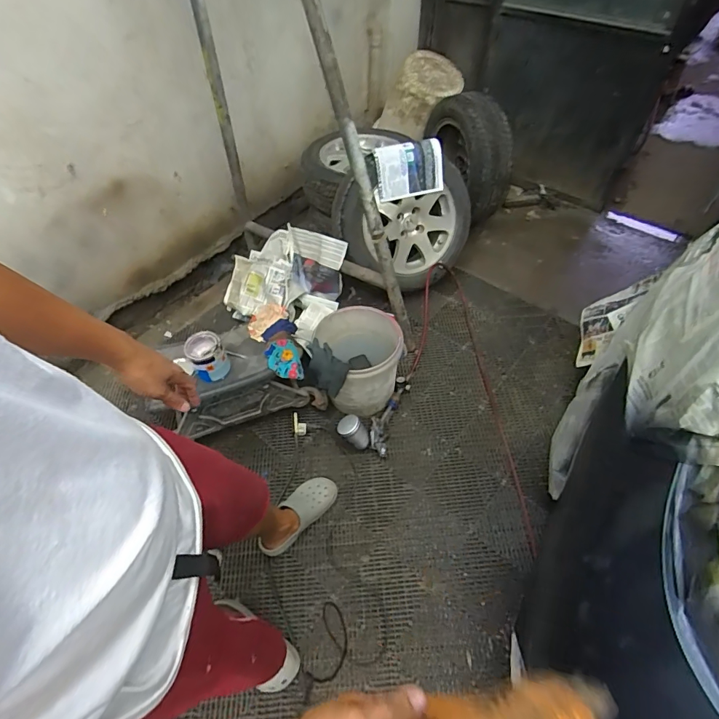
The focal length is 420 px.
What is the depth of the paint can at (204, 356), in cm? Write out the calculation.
Edges: (196, 333), (217, 381)
Actual span ≈ 16.0 cm
Apparent span = √((217 - 196)² + (381 - 333)²) = 52 px
Depth = focal length · actual span / apparent span = 420 · 16.0 / 52 = 129.2 cm
